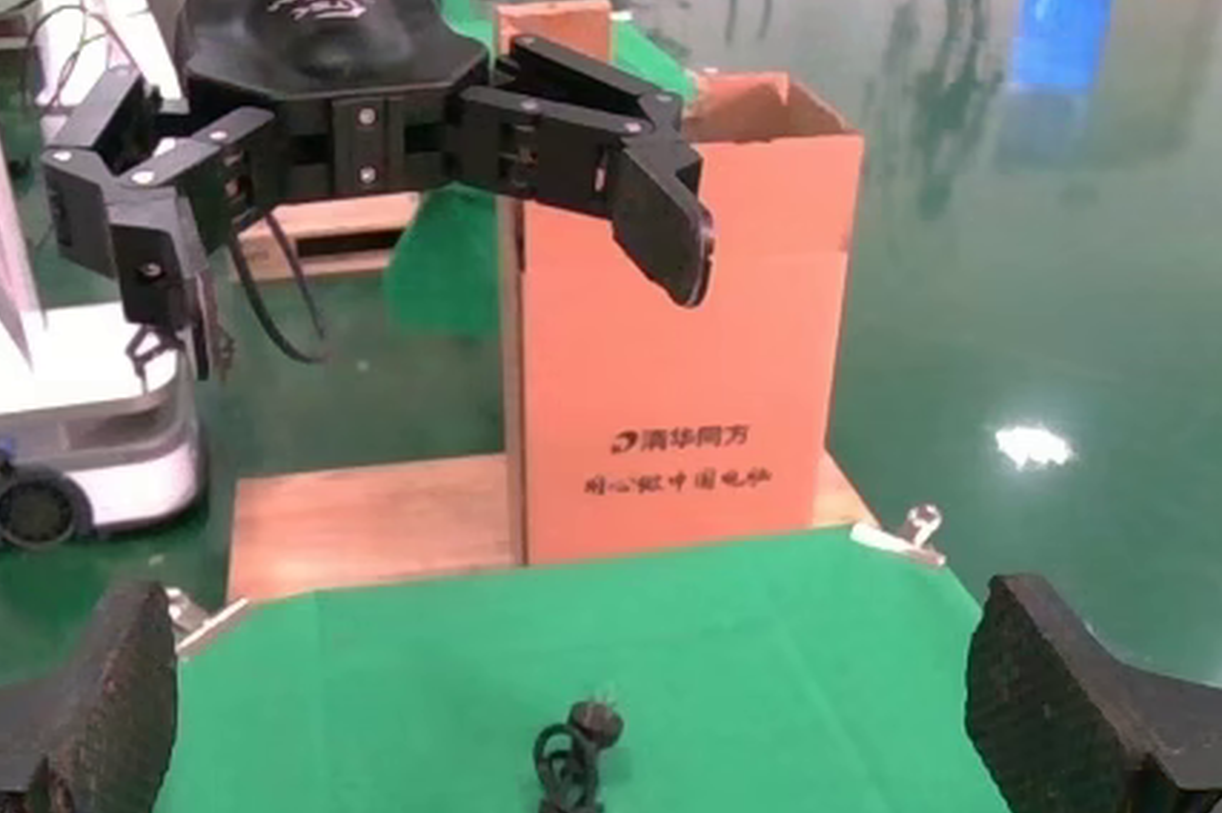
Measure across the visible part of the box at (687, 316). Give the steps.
Physical size: about 39.1 cm
Edges: (508, 323), (839, 311)
Apparent size = sqrt((839 - 508)^2 + (323 - 311)^2) = 331 px
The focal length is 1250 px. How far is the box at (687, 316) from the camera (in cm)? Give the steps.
Depth = focal length * physical size / apparent size = 1250 * 39.1 / 331 = 147.7 cm
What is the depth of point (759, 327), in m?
1.471
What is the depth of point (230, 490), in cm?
222.2
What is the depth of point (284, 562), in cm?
196.4
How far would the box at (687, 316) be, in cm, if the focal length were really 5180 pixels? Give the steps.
Depth = focal length * physical size / apparent size = 5180 * 39.1 / 331 = 611.9 cm
